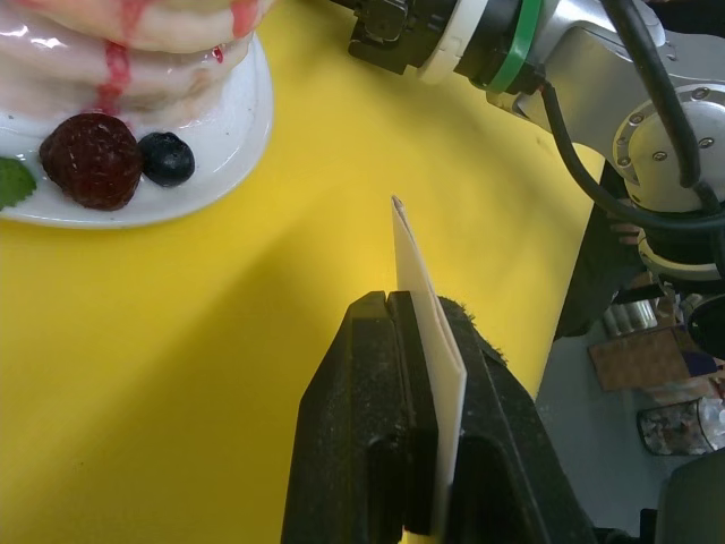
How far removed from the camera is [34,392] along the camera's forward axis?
0.088 meters

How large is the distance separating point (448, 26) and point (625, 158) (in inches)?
3.90

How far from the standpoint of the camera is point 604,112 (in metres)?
0.191

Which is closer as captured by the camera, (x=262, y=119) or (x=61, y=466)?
(x=61, y=466)

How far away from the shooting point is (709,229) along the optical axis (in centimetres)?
19.2

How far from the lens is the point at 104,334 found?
0.323 feet

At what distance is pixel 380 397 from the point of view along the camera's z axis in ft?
0.202

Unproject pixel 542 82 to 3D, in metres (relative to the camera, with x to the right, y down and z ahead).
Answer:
(0.075, -0.080, 0.188)

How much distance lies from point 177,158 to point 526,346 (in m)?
0.171

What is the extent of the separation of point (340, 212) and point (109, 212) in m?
0.079

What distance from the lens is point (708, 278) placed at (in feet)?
0.740

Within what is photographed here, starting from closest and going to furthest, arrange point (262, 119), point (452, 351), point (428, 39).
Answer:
point (452, 351)
point (262, 119)
point (428, 39)

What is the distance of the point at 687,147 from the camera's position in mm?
154

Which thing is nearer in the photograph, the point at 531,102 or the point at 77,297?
the point at 77,297

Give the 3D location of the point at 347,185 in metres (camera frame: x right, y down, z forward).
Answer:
(-0.006, -0.032, 0.165)

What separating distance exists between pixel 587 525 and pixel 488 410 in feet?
0.055

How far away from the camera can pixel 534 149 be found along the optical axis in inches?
11.50

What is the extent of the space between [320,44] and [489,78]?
0.072m

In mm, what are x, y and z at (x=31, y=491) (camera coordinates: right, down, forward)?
(-62, 41, 83)

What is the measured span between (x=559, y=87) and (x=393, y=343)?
0.561ft

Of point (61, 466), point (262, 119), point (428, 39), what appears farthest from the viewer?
point (428, 39)

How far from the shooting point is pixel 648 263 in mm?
248

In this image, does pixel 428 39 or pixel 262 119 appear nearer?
pixel 262 119
